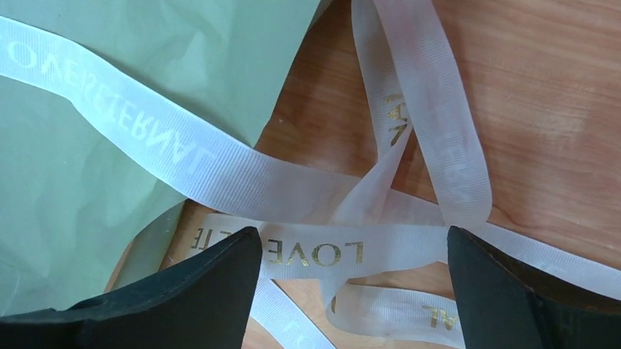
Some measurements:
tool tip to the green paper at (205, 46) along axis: 34 mm
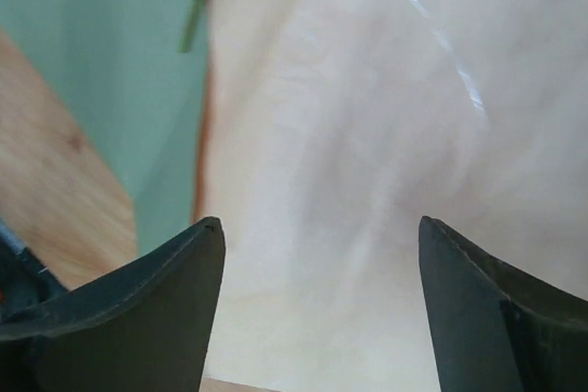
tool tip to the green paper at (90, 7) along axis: 209 mm
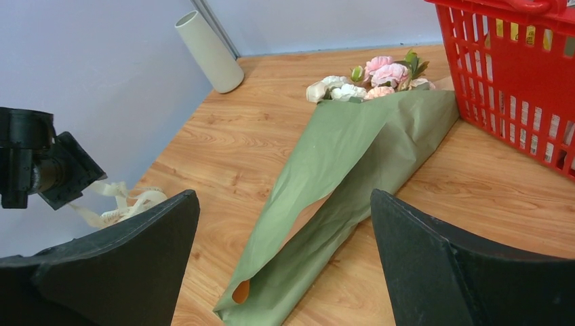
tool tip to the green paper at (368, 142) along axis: 160 mm
